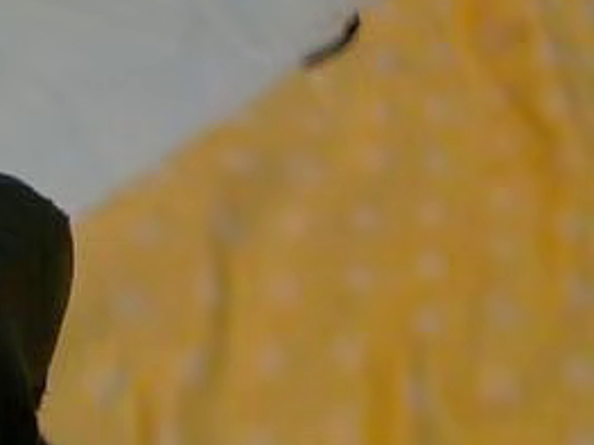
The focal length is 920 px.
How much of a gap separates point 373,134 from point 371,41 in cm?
5.0

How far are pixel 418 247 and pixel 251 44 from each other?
6.03 inches

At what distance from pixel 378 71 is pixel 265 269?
0.103 metres

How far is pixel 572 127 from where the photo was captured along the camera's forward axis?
0.327 meters

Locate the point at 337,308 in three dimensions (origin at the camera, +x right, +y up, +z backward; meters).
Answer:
(0.013, -0.025, -0.277)

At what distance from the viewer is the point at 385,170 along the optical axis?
31.4 centimetres

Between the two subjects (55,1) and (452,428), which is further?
(55,1)

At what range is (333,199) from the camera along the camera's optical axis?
30.4cm

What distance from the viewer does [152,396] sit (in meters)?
0.253

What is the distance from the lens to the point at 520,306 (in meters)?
0.281

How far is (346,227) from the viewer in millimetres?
298

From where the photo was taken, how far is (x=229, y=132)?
32.3 cm

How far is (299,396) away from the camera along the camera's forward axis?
0.258m

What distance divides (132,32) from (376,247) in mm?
176

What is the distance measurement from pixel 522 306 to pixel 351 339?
55mm

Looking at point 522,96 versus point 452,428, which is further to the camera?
point 522,96

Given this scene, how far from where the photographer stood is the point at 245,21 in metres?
0.418

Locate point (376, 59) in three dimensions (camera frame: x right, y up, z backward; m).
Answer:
(0.031, 0.063, -0.349)

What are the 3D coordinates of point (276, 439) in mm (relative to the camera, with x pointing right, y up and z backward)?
(-5, -57, -249)
